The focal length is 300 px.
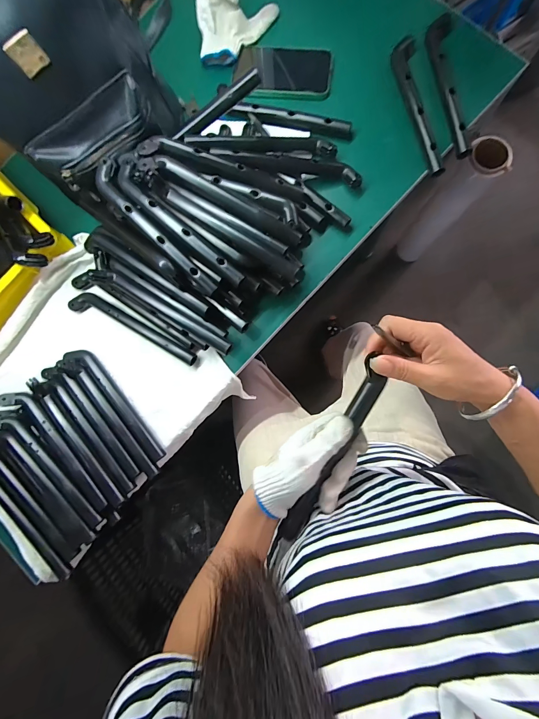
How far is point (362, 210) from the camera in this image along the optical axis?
1.671 feet

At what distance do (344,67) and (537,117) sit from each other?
1679mm

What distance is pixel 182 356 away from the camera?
495mm

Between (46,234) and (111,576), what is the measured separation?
755 mm

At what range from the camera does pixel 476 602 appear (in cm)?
19.0

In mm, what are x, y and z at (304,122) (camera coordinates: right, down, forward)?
(59, -399, 514)

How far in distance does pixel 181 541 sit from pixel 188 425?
0.59m

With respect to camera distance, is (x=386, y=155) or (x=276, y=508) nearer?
(x=276, y=508)

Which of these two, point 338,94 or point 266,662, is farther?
point 338,94

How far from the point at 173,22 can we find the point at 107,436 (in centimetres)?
75.7

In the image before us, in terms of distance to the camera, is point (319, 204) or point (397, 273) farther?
point (397, 273)

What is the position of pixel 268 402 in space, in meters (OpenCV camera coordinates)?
(-0.002, 0.095, 0.665)

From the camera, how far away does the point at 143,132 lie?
0.43 m

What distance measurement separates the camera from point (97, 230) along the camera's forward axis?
0.50m

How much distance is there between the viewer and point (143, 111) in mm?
420

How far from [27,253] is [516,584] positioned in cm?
64.7

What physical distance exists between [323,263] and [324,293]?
28.29 inches

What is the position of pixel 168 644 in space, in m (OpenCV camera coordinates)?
(-0.108, 0.304, 0.324)

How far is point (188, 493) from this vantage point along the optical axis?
95.1 centimetres

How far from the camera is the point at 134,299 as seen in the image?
19.41 inches

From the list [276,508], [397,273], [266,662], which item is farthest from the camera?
[397,273]

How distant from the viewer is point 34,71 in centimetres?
33.9

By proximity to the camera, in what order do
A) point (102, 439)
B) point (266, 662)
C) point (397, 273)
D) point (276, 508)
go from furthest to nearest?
point (397, 273) > point (102, 439) > point (276, 508) > point (266, 662)
